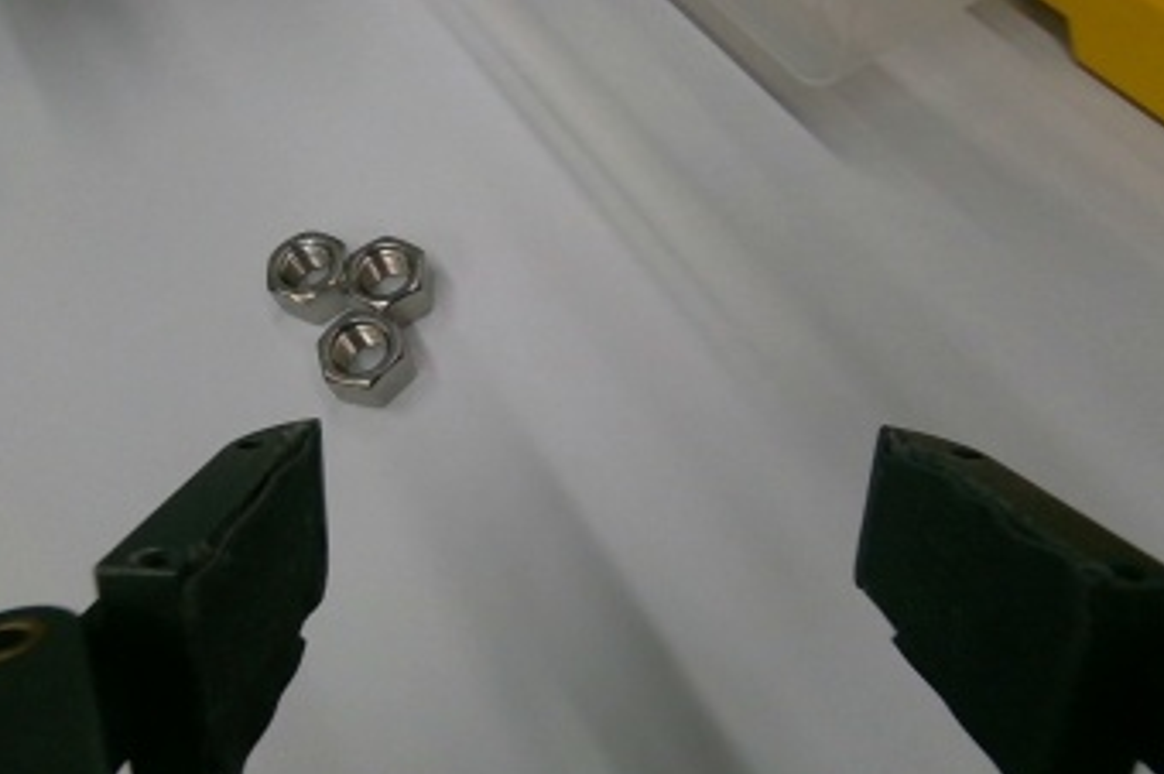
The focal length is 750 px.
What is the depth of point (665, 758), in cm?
15.1
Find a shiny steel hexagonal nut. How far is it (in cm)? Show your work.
Location: (385, 275)
Opposite edges: (354, 256), (432, 298)
Span in the image = sqrt((432 - 354)**2 + (298 - 256)**2) = 89 px
Actual span ~ 2.4 cm
Distance = focal length * actual span / span in the image = 750 * 2.4 / 89 = 20.2 cm
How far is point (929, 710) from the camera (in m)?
0.148
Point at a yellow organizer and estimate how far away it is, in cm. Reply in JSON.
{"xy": [1158, 42], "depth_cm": 18.9}
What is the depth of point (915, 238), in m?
0.189
